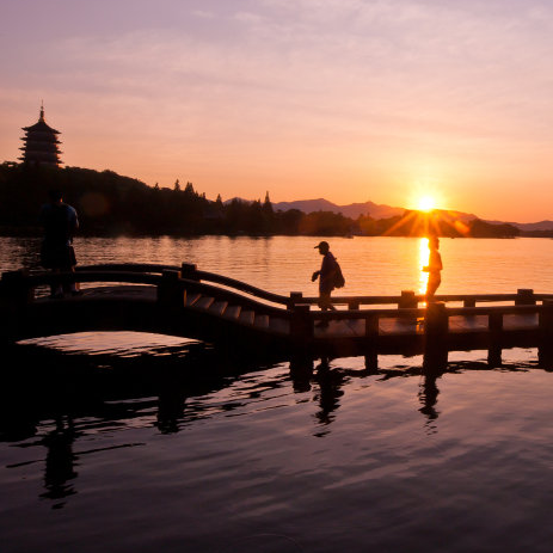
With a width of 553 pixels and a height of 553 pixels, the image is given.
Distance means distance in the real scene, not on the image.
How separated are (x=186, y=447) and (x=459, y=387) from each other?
677 cm

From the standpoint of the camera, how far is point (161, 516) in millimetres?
6503

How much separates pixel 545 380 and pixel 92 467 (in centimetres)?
1043

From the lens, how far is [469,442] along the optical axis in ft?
30.7

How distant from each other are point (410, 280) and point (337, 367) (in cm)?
4810

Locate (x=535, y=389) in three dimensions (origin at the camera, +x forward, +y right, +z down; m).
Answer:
(13.03, 5.44, 2.39)

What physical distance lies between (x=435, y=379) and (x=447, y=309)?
7.28 feet

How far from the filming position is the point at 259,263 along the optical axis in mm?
77432

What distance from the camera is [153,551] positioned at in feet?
18.9

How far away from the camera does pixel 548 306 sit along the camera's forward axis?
1603 centimetres

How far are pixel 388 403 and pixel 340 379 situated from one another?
2.10m

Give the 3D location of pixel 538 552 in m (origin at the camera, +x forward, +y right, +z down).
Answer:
(6.00, 2.53, 2.68)

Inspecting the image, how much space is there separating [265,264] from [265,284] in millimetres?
28418

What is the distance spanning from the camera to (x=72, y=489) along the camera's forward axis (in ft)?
23.6

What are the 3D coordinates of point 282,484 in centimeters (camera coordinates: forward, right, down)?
(748, 7, 256)

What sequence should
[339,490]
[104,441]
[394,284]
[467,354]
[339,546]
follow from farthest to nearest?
[394,284] → [467,354] → [104,441] → [339,490] → [339,546]

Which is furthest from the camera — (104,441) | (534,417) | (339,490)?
(534,417)

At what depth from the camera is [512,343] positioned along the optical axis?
53.2ft

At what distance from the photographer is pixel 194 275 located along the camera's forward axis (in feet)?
58.7

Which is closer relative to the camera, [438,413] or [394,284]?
[438,413]

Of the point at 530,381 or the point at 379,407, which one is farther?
the point at 530,381

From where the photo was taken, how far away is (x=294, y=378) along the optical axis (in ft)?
44.9

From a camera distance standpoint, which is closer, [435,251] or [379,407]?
[379,407]
